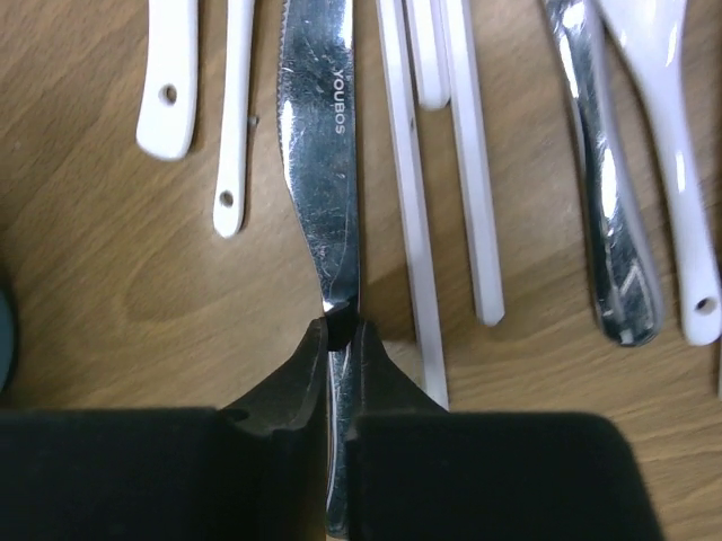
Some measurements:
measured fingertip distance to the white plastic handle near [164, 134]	8 centimetres
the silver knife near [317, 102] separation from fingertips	7 centimetres
